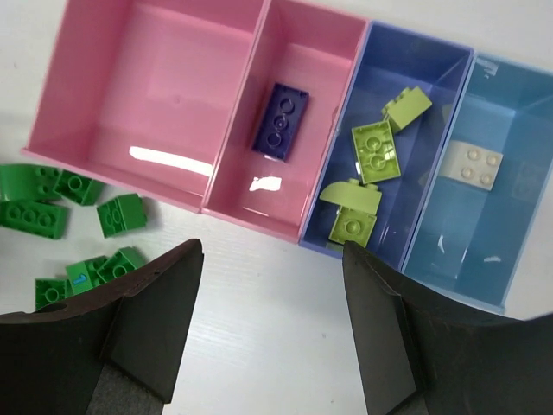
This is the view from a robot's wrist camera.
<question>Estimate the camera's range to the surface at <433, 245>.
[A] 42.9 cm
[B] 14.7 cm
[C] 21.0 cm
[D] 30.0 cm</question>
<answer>[D] 30.0 cm</answer>
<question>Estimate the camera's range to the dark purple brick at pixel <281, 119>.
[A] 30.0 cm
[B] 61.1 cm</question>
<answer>[A] 30.0 cm</answer>
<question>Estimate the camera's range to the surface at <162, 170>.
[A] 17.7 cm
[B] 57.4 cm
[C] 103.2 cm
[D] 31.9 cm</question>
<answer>[D] 31.9 cm</answer>
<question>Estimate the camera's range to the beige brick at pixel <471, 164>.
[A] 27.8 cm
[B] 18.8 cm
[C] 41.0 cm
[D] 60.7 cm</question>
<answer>[A] 27.8 cm</answer>
